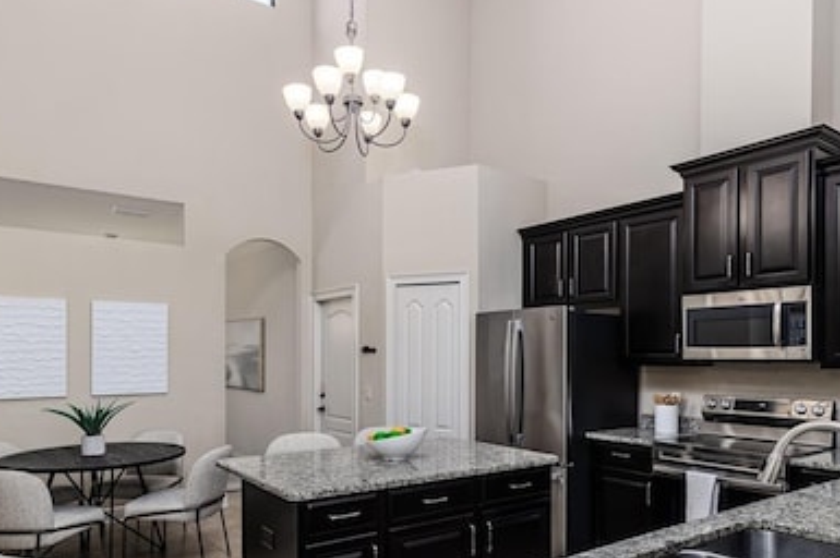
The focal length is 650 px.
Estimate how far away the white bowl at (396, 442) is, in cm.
295.5
